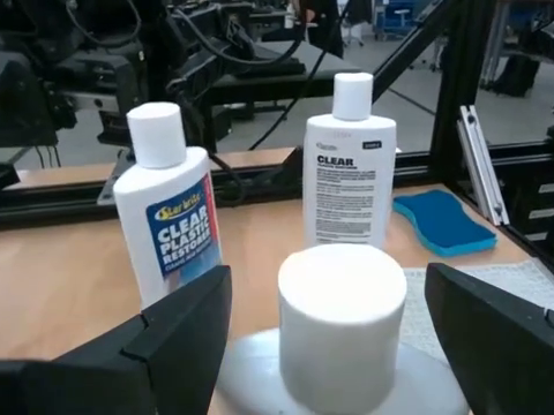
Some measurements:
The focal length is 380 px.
**Question:** Should the arm shift up or down, in the image from its camera, to be aimed at the small white bottle at (350, 136)?
**Answer:** Up

**Question:** Does the small white bottle at (350, 136) sit on the left-hand side of the gripper in this picture?
**Answer:** No

**Question:** How far forward along the tool axis does the small white bottle at (350, 136) sit relative to the gripper's fingertips? No need to be exact.
**Answer:** 0.17 metres

